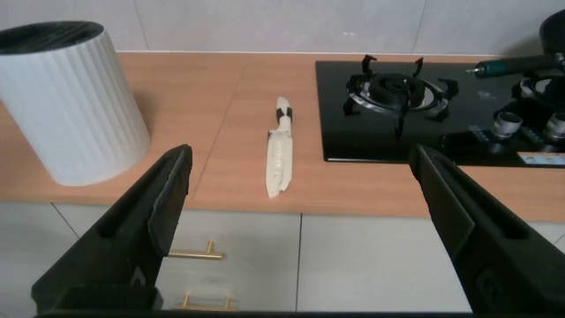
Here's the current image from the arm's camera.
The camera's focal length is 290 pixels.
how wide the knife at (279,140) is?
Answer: Approx. 0.038 m
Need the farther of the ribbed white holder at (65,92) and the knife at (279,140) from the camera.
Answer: The knife
